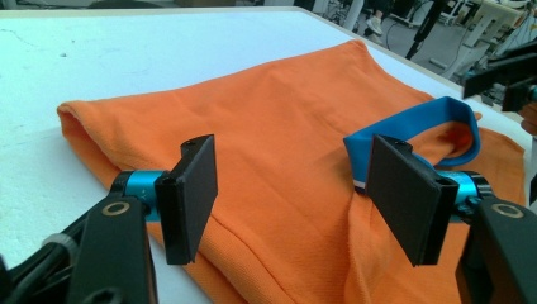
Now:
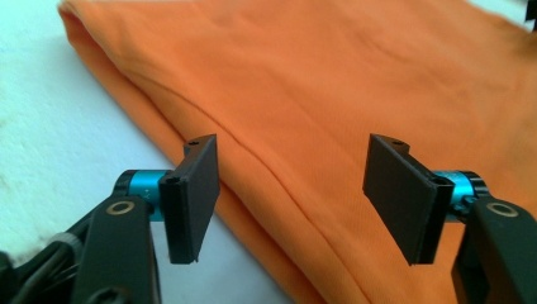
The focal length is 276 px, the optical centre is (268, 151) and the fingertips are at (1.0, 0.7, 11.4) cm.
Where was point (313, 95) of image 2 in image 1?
[282, 174]
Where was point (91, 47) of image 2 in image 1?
[86, 142]
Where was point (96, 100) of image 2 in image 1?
[89, 190]
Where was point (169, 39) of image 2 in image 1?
[155, 131]
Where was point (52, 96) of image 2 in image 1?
[47, 189]
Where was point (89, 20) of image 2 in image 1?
[87, 121]
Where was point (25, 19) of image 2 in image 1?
[22, 116]
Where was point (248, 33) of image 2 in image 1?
[224, 120]
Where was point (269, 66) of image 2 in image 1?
[243, 150]
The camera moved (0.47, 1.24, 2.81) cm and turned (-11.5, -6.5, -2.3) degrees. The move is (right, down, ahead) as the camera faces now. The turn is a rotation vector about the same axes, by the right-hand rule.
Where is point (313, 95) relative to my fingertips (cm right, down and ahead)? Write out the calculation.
In image 1: (282, 174)
Lens distortion: small
With the camera's turn undone = (282, 174) rotated by (11.5, 6.5, 2.3) degrees = (314, 119)
Disparity in y = 119 − 95 = 24 px
Pixels from centre = 119 − 151 = -32 px
Depth = (focal length × move down − pixels from centre × move ahead) ÷ disparity = (276 × 1.24 − (-32) × 2.81) ÷ 24 = (342.24 − (-89.92)) ÷ 24 = 432.16 ÷ 24 = 18.0 cm
Right of the camera = (x − centre x) × depth ÷ focal length = (313 − 268) × 18.0 ÷ 276 = 2.9 cm
Down from the camera = (y − centre y) × depth ÷ focal length = (95 − 151) × 18.0 ÷ 276 = -3.7 cm
Offset = (right, down, depth) − fingertips = (2.9, -3.7, 18.0) − (1.0, 0.7, 11.4) = (1.9, -4.4, 6.6) cm
Between the fingers? no
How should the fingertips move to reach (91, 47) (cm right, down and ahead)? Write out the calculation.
In image 1: (86, 142)
Lens distortion: small
With the camera's turn undone = (86, 142) rotated by (11.5, 6.5, 2.3) degrees = (125, 81)
Disparity in x = 125 − 91 = 34 px
Pixels from centre = 125 − 268 = -143 px
Depth = (focal length × move right − pixels from centre × move ahead) ÷ disparity = (276 × 0.47 − (-143) × 2.81) ÷ 34 = (129.72 − (-401.83)) ÷ 34 = 531.55 ÷ 34 = 15.6 cm
Right of the camera ≈ -10.1 cm
Down from the camera ≈ -6.0 cm
Offset = (right, down, depth) − fingertips = (-10.1, -6.0, 15.6) − (1.0, 0.7, 11.4) = (-11.1, -6.7, 4.2) cm
Between the fingers? no
